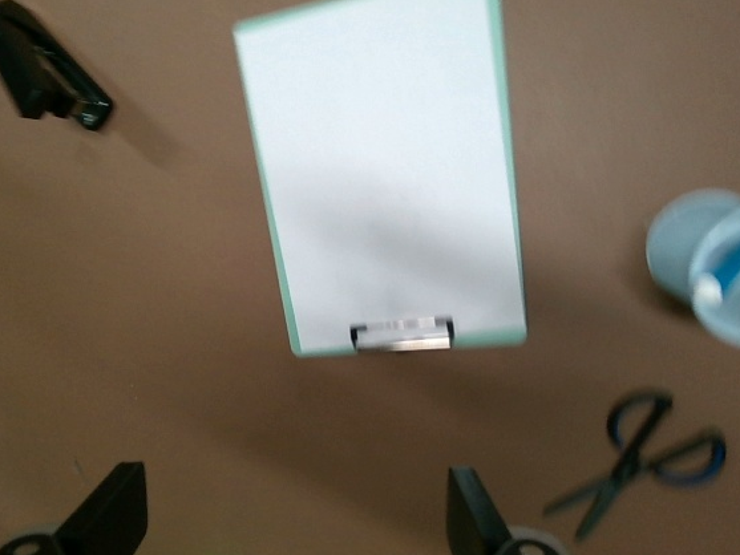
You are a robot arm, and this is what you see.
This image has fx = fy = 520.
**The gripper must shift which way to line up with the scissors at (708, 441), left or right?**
Right

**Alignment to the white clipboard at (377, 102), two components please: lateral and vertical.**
Right: 5.0 cm, then up: 18.8 cm

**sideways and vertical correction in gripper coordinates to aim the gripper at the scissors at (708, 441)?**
Right: 33.3 cm, then down: 9.9 cm

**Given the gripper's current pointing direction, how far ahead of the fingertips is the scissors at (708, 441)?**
25.9 cm

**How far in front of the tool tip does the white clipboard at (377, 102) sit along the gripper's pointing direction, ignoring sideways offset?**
29.7 cm

